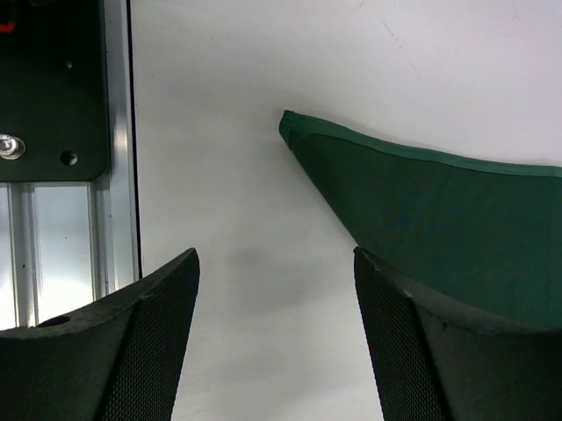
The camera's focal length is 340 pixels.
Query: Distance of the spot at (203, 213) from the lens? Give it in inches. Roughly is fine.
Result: 7 inches.
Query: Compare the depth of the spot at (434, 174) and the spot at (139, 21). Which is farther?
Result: The spot at (434, 174).
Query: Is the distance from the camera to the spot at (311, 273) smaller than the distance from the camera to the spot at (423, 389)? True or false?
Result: False.
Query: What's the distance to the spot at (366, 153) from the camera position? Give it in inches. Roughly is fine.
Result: 8 inches.
